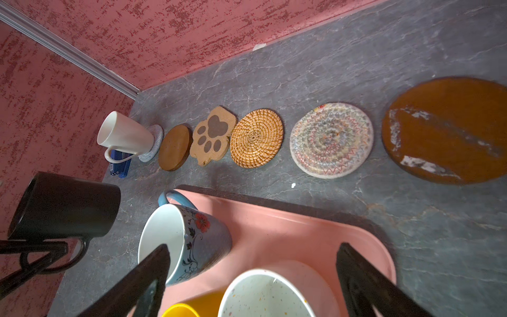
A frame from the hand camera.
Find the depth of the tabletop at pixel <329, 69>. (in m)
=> 0.287 meters
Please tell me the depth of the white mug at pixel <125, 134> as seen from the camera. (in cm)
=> 41.6 centimeters
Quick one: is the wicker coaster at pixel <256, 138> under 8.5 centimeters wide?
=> nope
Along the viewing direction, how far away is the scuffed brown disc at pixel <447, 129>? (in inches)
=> 7.1 inches
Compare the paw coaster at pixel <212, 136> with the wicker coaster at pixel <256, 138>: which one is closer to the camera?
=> the wicker coaster
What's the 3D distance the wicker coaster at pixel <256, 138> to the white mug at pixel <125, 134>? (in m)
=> 0.321 meters
